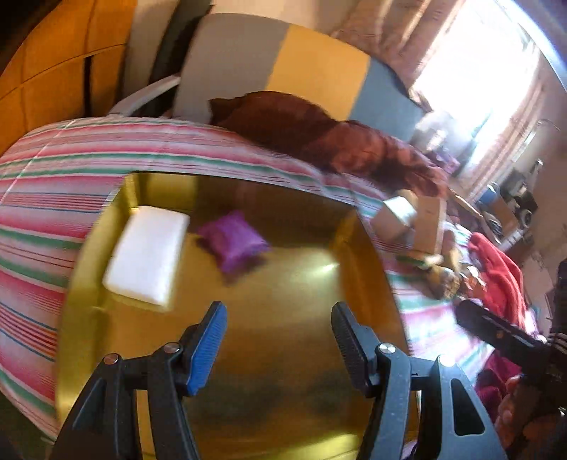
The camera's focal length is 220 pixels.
From the viewpoint of this photo, the spot at pixel <118, 289> is 14.2cm away.
From the viewpoint of this photo, the spot at pixel <172, 350> is 6.8cm away.
From the viewpoint of this photo, the spot at pixel <369, 378> is 6.1cm away.
From the viewpoint of this photo, the spot at pixel <404, 80> is 66.2cm away.
From the viewpoint of this photo, the spot at pixel <390, 216> is 30.8cm away.
From the viewpoint of this photo, the spot at pixel <170, 275> is 17.5cm away.
In this image, the depth of the spot at pixel <367, 410> is roughly 16.2cm.
The distance from the spot at pixel <170, 275> to the spot at pixel <390, 216> is 31.0cm.
